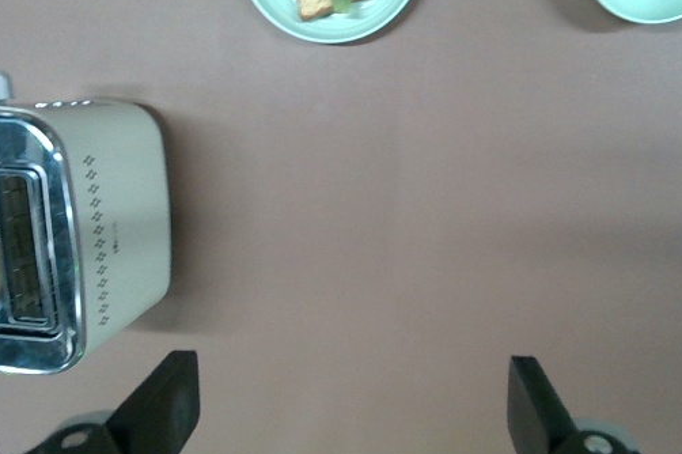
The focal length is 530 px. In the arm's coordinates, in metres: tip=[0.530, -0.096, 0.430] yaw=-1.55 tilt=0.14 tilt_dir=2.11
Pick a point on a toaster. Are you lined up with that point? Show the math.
Toaster: pixel (59, 238)
Going straight down, the gripper lands at: (425, 180)
Offset right in the picture ~ -0.316 m
Offset up in the picture ~ -0.026 m
Picture right, in the arm's axes = (cos(yaw), sin(yaw)) = (cos(-1.55), sin(-1.55)) = (0.021, -1.000)
Picture up, in the arm's axes = (-sin(yaw), cos(yaw)) = (1.000, 0.021)
Move = offset right * picture right + offset up * picture up = -0.316 * (0.021, -1.000) + (-0.026) * (1.000, 0.021) = (-0.033, 0.315) m
Target = tip + move = (0.530, -0.096) + (-0.033, 0.315) = (0.497, 0.219) m
Length of the move = sqrt((-0.033)**2 + 0.315**2) = 0.317 m
Lined up (within 0.02 m)? 0.317 >= 0.02, so no
